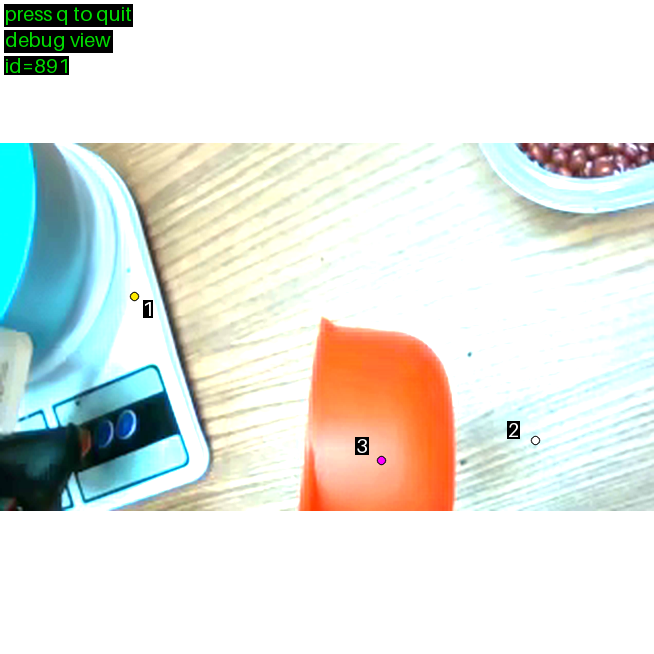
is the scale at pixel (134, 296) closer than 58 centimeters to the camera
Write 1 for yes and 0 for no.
1

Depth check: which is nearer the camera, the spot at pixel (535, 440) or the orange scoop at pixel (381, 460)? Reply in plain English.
Measured from the camera, the closer of the spot at pixel (535, 440) and the orange scoop at pixel (381, 460) is the orange scoop at pixel (381, 460).

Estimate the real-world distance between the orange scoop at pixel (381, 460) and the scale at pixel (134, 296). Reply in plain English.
Measured in 3D, the distance from the orange scoop at pixel (381, 460) to the scale at pixel (134, 296) is 25.8 centimeters.

